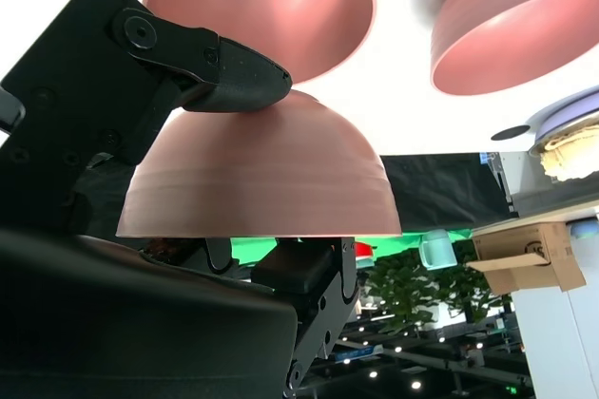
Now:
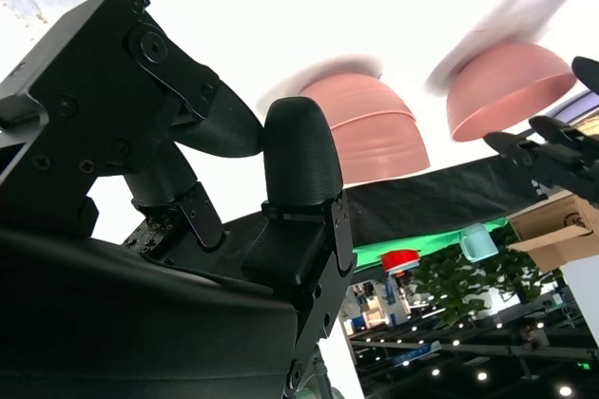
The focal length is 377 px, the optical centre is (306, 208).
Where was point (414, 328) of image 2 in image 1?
[361, 328]
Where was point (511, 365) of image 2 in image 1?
[445, 378]
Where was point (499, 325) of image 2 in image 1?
[442, 339]
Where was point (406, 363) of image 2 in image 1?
[347, 361]
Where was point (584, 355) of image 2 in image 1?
[514, 380]
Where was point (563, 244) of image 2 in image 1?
[519, 271]
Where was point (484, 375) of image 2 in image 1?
[418, 384]
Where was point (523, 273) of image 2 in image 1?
[474, 293]
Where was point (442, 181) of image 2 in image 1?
[413, 176]
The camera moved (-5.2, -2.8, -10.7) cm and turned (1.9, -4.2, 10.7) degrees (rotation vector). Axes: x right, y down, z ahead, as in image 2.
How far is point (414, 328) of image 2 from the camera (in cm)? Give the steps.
Same point in image 1: (361, 328)
Lens distortion: small
With the camera's turn undone = (361, 328) rotated by (-1.9, 4.2, -10.7) degrees = (413, 329)
Shift in x = 413 - 414 = -1 px, too small to triangulate
Depth ≈ 584.3 cm
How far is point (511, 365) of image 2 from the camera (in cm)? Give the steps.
Same point in image 1: (445, 378)
Lens distortion: small
With the camera's turn undone = (445, 378) rotated by (-1.9, 4.2, -10.7) degrees = (512, 366)
Shift in x = 512 - 511 = 1 px, too small to triangulate
Depth ≈ 487.6 cm
